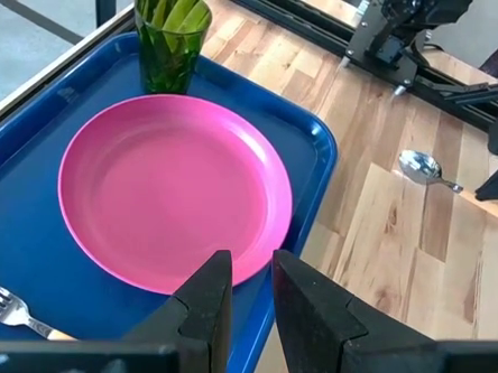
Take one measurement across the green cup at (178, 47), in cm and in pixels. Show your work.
Physical span ~ 7.2 cm
Edges: (140, 47), (201, 47)
Span in the image = 201 - 140 = 61 px
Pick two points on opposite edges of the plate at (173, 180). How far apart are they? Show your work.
Physical span ~ 25.0 cm
Edges: (60, 209), (288, 175)
Span in the image = sqrt((288 - 60)**2 + (209 - 175)**2) = 231 px
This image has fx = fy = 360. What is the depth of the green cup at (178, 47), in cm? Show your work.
Distance = focal length * physical span / span in the image = 360 * 7.2 / 61 = 42.5 cm
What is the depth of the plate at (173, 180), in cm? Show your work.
Distance = focal length * physical span / span in the image = 360 * 25.0 / 231 = 39.0 cm
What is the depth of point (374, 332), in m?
0.061
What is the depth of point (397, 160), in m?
0.546
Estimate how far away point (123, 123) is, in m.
0.431
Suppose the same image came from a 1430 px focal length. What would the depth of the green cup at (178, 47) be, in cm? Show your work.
Distance = focal length * physical span / span in the image = 1430 * 7.2 / 61 = 168.8 cm
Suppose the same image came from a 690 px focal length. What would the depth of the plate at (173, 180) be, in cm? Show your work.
Distance = focal length * physical span / span in the image = 690 * 25.0 / 231 = 74.7 cm
